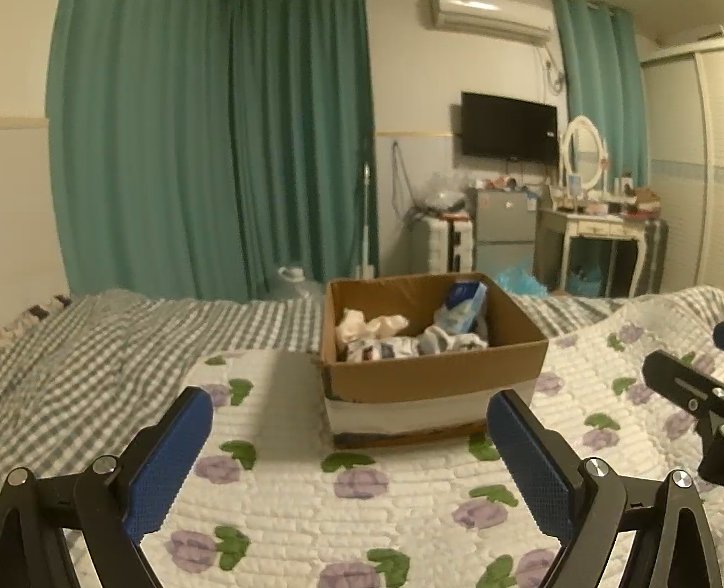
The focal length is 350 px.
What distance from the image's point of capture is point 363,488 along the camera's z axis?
28.5 centimetres

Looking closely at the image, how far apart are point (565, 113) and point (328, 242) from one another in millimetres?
1974

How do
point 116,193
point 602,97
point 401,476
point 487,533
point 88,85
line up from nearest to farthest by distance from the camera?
point 487,533, point 401,476, point 88,85, point 116,193, point 602,97

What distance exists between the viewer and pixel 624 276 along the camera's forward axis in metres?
2.079

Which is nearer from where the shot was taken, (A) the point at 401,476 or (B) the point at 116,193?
(A) the point at 401,476

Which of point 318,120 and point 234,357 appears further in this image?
point 318,120

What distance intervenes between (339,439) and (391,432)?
2.01 inches

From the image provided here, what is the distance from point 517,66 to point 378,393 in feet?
8.307

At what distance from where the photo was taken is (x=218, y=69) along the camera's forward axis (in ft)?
5.508

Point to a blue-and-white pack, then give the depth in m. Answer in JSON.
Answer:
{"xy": [461, 301], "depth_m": 0.431}

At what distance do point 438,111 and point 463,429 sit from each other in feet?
7.088

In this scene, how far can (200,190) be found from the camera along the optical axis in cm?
160.2

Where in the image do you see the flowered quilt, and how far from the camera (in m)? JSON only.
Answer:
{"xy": [350, 509], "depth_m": 0.263}

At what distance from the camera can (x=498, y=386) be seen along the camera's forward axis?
311 millimetres

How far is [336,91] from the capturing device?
200.7 cm

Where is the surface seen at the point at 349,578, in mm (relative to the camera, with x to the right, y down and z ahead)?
(-6, 211, 197)

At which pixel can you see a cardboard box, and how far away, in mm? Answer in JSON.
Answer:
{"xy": [432, 367], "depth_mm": 291}

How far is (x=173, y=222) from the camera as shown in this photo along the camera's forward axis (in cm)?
136.1

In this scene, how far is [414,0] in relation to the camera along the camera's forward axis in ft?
5.734

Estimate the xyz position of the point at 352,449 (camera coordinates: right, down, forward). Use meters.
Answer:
(-0.008, 0.156, 0.329)

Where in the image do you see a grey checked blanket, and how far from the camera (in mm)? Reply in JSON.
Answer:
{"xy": [65, 361], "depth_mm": 351}
